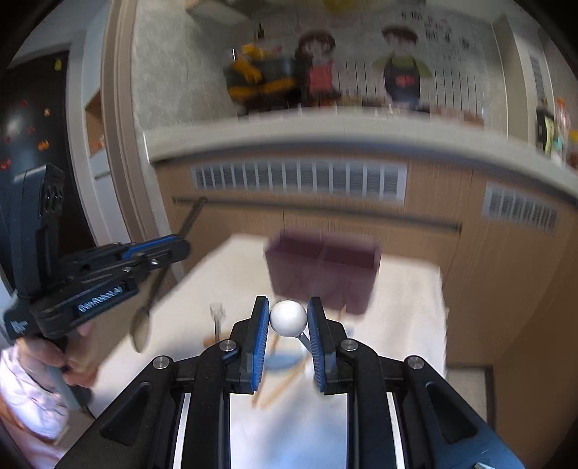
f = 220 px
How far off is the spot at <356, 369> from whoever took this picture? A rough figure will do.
About 6 cm
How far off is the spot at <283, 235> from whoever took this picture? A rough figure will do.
About 42 cm
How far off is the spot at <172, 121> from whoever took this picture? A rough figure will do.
About 69 cm
